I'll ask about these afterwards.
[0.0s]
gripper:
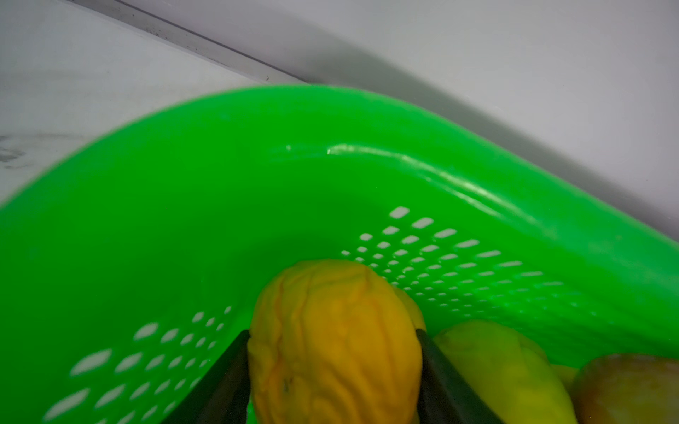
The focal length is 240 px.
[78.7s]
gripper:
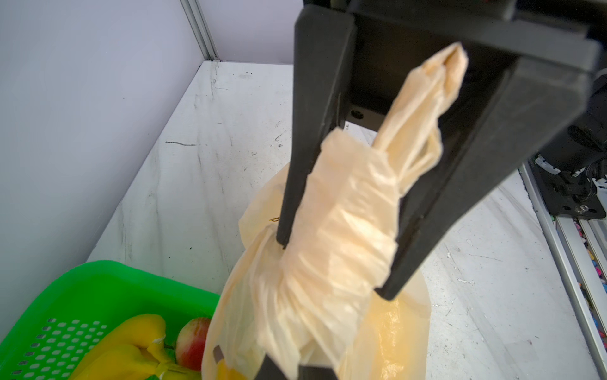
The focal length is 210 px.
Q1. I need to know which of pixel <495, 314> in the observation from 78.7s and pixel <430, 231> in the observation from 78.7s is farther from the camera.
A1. pixel <495, 314> in the observation from 78.7s

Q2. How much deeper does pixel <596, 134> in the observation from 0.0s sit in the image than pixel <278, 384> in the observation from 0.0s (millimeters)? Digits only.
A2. 73

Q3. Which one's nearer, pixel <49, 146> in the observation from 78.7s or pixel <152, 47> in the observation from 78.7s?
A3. pixel <49, 146> in the observation from 78.7s

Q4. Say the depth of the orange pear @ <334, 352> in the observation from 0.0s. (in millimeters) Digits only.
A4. 65

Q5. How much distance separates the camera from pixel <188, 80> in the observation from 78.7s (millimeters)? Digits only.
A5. 572

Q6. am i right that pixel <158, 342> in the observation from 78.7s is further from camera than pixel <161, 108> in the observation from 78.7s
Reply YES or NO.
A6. NO

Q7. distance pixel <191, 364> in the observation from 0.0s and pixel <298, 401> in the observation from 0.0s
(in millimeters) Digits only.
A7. 45

